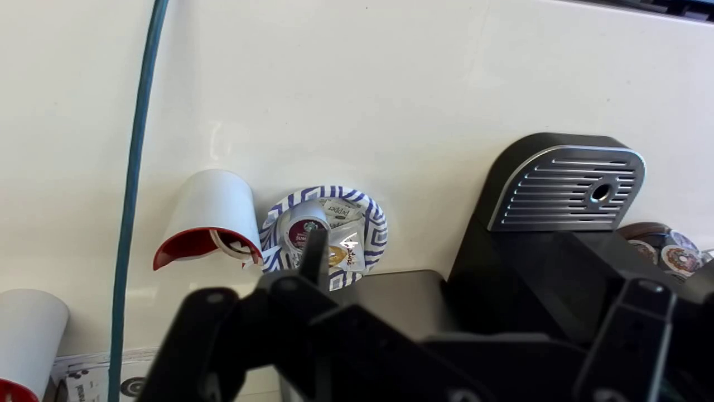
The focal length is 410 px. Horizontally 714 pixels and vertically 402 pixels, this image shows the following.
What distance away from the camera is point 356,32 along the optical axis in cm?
37.4

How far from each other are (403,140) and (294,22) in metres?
0.16

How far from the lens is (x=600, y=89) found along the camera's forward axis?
46.4cm

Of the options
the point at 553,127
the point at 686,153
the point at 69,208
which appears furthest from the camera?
the point at 686,153

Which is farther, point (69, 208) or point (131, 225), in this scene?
point (69, 208)

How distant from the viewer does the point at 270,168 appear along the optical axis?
0.43 m

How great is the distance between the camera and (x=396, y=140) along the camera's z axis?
44.5cm

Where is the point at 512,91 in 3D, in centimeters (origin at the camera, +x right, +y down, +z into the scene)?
(16.5, -11.9, 44.2)

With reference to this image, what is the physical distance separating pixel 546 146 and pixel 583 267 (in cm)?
35.3

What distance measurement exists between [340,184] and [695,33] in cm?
42.4

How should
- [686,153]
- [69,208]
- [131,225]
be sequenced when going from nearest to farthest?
[131,225] < [69,208] < [686,153]

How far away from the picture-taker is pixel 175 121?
0.38 metres

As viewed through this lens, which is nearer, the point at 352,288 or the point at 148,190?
the point at 148,190

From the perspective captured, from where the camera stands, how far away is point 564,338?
1.234 ft

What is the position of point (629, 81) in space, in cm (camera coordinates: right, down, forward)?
(30.7, -13.8, 46.7)

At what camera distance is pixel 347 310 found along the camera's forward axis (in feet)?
0.31

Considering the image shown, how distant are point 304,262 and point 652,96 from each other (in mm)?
530

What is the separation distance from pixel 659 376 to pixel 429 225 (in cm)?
44.9

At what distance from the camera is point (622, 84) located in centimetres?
46.7

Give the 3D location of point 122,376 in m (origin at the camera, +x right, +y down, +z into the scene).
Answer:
(-0.309, 0.227, 0.533)

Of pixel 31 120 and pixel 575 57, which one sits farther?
pixel 575 57

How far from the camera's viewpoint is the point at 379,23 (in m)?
0.37

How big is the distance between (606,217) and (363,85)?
1.164 feet
